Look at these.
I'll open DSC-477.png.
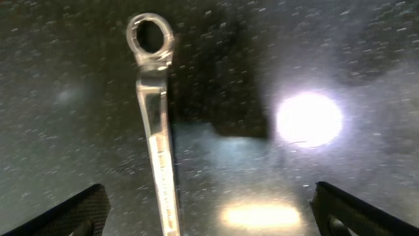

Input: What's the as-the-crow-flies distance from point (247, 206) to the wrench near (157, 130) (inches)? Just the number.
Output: 3
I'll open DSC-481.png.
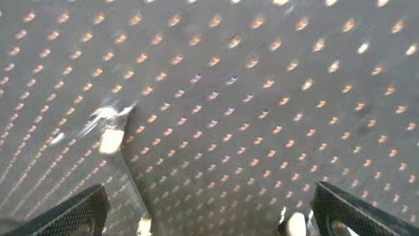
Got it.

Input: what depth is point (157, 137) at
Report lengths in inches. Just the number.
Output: 8
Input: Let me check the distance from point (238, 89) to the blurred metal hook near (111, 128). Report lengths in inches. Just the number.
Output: 4
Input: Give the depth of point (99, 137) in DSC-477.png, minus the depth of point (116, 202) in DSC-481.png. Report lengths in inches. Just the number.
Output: -5
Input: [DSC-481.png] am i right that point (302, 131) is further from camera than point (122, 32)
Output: yes
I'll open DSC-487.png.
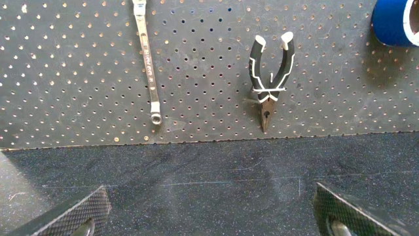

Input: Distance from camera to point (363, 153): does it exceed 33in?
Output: no
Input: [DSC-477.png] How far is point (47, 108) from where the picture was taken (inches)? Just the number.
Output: 5
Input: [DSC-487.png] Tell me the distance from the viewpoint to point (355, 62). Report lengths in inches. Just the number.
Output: 13
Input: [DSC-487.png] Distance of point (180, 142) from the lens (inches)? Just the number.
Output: 15
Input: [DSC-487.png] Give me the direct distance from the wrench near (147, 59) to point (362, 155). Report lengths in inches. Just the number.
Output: 14
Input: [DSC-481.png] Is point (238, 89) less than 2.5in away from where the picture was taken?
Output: no
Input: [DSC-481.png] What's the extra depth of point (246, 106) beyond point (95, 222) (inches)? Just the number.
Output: 3
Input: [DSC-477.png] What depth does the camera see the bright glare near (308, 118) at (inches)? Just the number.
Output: 5
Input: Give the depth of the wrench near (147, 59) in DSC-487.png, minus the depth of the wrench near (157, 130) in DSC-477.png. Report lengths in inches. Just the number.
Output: 7
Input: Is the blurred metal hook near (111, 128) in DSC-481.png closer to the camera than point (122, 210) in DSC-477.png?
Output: no
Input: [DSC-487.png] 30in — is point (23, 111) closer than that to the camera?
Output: yes
